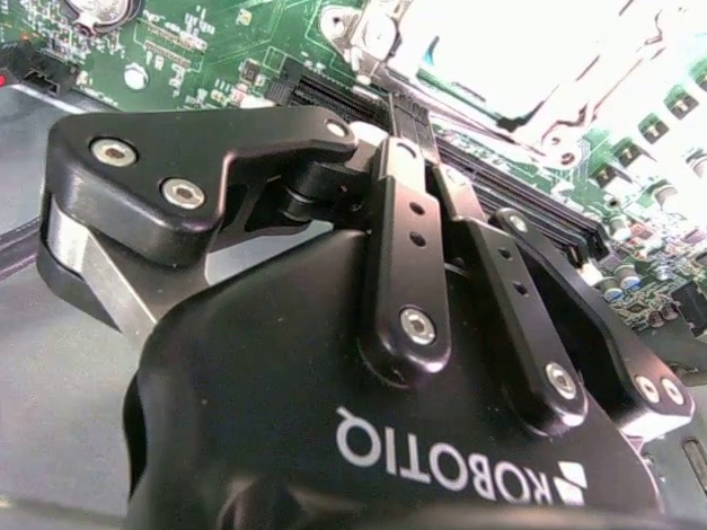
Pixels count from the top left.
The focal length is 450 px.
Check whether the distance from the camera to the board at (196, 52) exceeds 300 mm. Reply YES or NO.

NO.

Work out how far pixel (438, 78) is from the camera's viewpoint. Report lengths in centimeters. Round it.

Around 13 cm.

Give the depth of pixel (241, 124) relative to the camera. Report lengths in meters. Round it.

Around 0.10 m.

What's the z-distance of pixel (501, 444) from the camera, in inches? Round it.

Around 3 in.

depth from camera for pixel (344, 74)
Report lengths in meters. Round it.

Around 0.14 m.

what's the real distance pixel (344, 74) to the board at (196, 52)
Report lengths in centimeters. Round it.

Around 5 cm.

